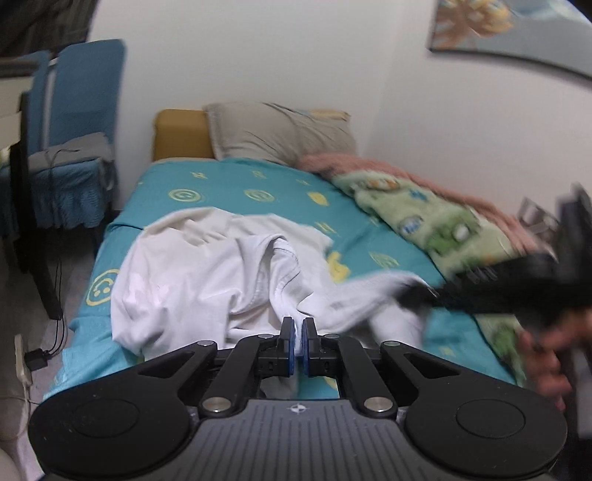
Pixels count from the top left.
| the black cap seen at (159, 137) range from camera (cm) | not visible |
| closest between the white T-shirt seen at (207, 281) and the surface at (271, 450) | surface at (271, 450) |
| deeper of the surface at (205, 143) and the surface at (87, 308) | surface at (205, 143) |
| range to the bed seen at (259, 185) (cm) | 80.3 |
